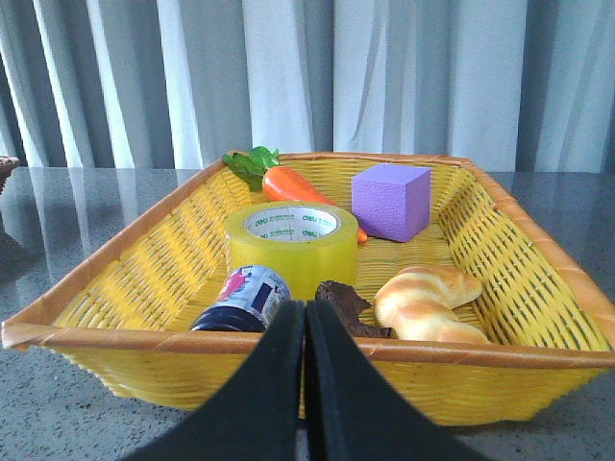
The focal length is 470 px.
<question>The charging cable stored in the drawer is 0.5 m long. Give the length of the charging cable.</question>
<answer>The charging cable is 0.5 m long.</answer>
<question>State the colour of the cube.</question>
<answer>The cube is purple.</answer>
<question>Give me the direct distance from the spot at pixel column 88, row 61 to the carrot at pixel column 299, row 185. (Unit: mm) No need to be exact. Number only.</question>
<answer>480</answer>
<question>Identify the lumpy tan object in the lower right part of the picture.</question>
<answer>It looks like a croissant or a similar piece of bread.</answer>
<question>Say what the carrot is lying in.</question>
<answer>The carrot is lying in a yellow tray with a brown rim.</answer>
